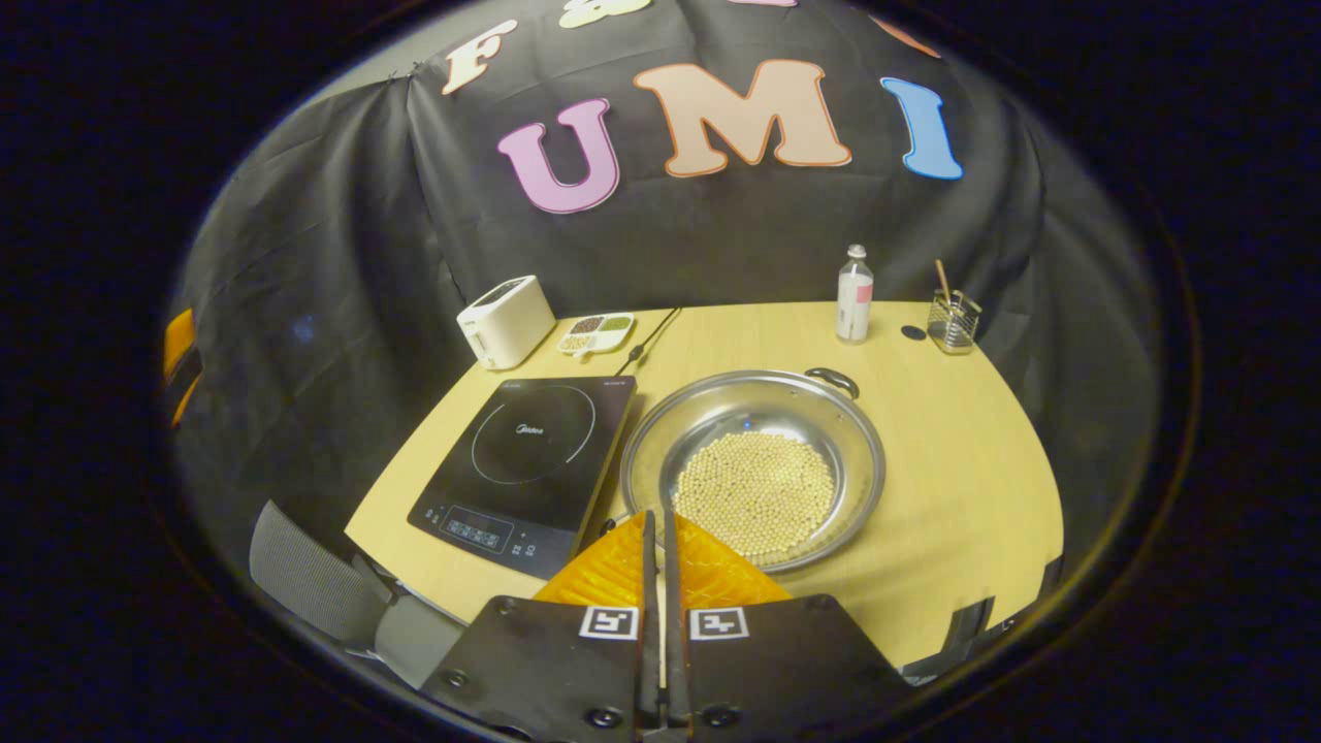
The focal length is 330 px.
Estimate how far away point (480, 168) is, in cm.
53.6
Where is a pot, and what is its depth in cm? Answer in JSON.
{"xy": [753, 466], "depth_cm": 37.7}
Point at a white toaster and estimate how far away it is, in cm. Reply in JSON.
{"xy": [504, 322], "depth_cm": 61.8}
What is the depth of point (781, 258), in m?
0.614
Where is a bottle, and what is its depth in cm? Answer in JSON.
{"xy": [854, 294], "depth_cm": 46.9}
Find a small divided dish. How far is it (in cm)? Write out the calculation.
Location: (597, 331)
Edge pixels: (560, 341), (631, 329)
Size in pixels = √((631 − 560)² + (341 − 329)²) = 72 px
Actual size ≈ 15.7 cm
Depth = focal length × actual size / size in pixels = 330 × 15.7 / 72 = 72.0 cm
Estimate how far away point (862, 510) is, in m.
0.248
